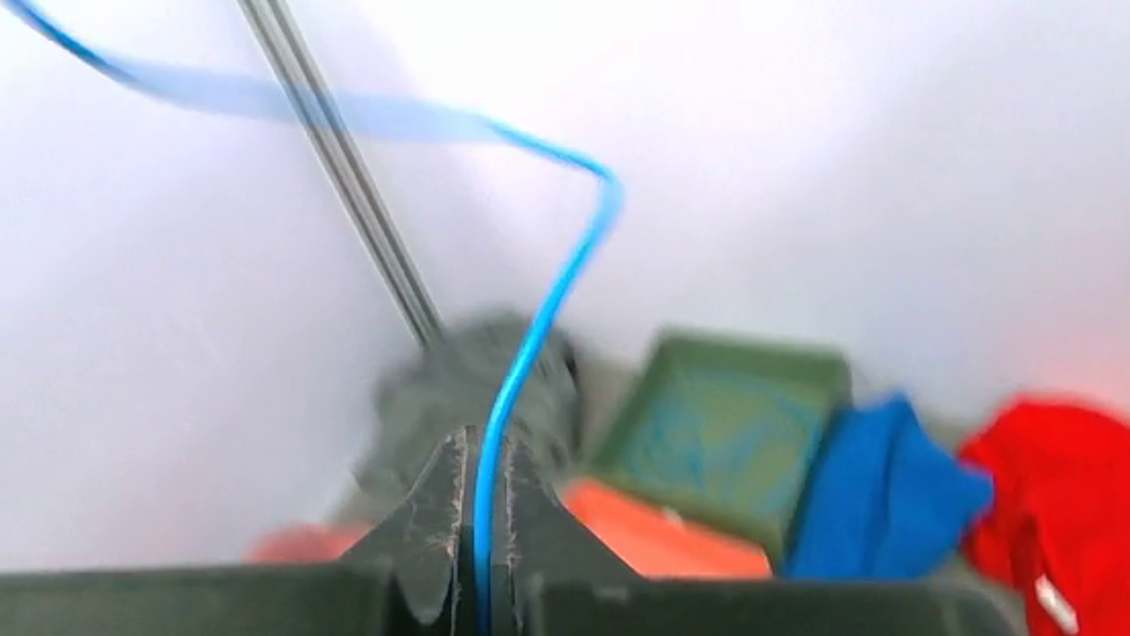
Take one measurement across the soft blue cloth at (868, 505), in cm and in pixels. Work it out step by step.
Actual size: about 10.9 cm
Edge pixels: (817, 464), (938, 561)
Size in pixels = sqrt((938 - 817)^2 + (561 - 464)^2) = 155 px
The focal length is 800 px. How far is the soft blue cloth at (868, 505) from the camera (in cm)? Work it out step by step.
Depth = focal length * actual size / size in pixels = 800 * 10.9 / 155 = 56.3 cm
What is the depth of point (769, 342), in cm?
74.0
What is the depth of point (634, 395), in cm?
76.9
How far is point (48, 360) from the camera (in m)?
0.662
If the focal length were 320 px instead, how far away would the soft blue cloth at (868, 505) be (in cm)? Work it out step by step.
Depth = focal length * actual size / size in pixels = 320 * 10.9 / 155 = 22.5 cm
